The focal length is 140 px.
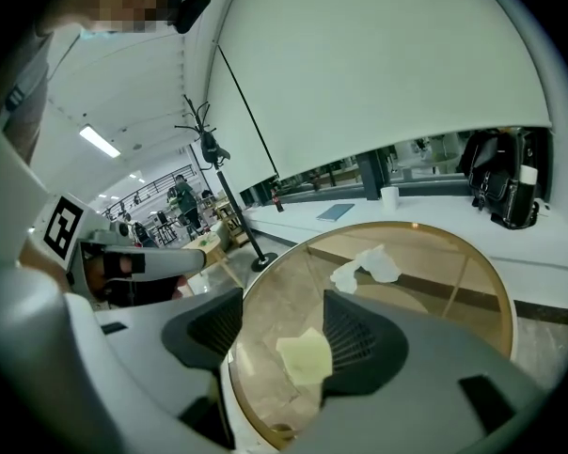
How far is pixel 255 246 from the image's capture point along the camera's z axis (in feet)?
4.517

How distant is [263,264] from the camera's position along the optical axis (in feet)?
4.612

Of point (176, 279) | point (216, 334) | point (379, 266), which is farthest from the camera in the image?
point (379, 266)

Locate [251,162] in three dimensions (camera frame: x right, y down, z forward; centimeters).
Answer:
(-40.1, -80.1, 163.2)

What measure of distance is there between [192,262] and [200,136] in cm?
131.5

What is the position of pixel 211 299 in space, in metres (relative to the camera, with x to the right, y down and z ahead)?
(-0.039, 0.039, 0.067)

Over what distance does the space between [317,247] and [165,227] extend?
19.177 ft

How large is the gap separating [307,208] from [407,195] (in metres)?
0.730

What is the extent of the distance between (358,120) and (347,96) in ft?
0.446

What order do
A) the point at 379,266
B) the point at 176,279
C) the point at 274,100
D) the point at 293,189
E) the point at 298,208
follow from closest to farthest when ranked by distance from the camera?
1. the point at 176,279
2. the point at 379,266
3. the point at 274,100
4. the point at 298,208
5. the point at 293,189

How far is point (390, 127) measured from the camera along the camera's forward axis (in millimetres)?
450

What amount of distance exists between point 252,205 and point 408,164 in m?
2.512

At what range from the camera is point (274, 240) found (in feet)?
6.128

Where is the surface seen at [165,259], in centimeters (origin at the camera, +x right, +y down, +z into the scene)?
(-11.2, 3.2, 10.9)

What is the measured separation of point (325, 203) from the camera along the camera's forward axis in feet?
3.564

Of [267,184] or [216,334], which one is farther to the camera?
[267,184]

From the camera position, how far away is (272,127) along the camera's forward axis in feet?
3.381

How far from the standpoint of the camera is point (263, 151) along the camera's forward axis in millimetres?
1322

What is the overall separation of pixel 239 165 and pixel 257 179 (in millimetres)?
511

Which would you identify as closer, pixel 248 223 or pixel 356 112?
pixel 356 112

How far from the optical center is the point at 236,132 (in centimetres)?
152.9

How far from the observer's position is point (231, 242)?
7.765 ft

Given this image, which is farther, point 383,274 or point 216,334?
point 383,274
